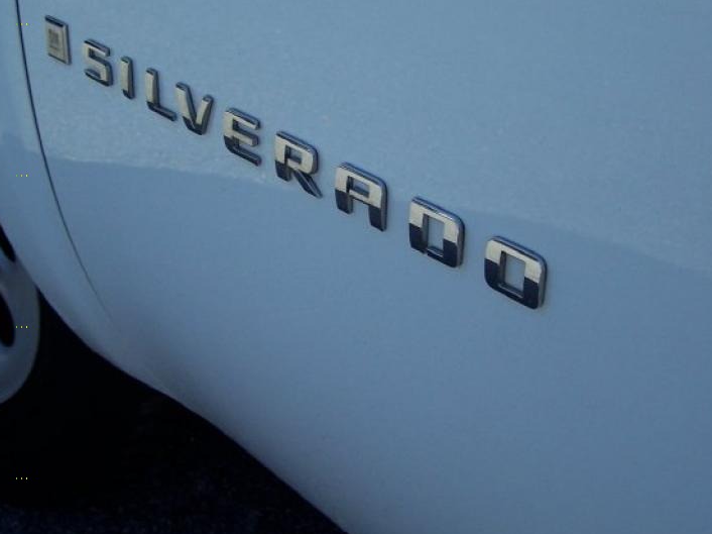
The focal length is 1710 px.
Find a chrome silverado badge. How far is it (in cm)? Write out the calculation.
Position in the image: (308, 165)
Endpoints: (43, 28), (544, 289)
Size in pixels = √((544 − 43)² + (289 − 28)²) = 565 px
Real size ≈ 49.7 cm
Distance = focal length × real size / size in pixels = 1710 × 49.7 / 565 = 150.4 cm
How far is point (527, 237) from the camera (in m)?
1.40
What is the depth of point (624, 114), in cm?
134.1
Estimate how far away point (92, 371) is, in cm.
207.3
